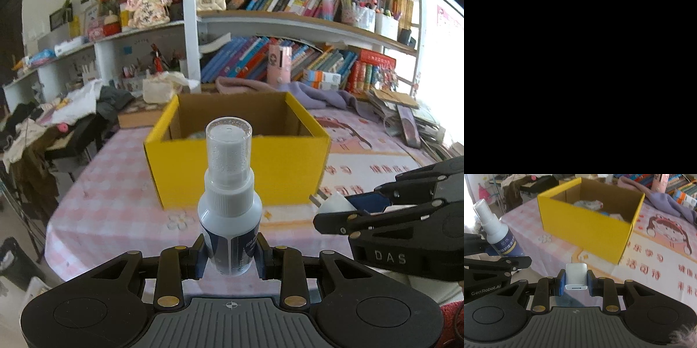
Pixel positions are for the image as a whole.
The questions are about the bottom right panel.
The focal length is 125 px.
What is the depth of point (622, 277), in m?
0.256
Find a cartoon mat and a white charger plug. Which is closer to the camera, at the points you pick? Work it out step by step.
Cartoon mat: pixel (666, 248), depth ≈ 31.6 cm
White charger plug: pixel (576, 276), depth ≈ 13.1 cm
Comparison: 13.1 < 31.6
Answer: white charger plug
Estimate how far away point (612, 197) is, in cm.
39.0
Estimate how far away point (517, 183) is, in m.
0.710
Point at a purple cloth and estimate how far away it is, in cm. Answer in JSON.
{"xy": [663, 201], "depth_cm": 45.9}
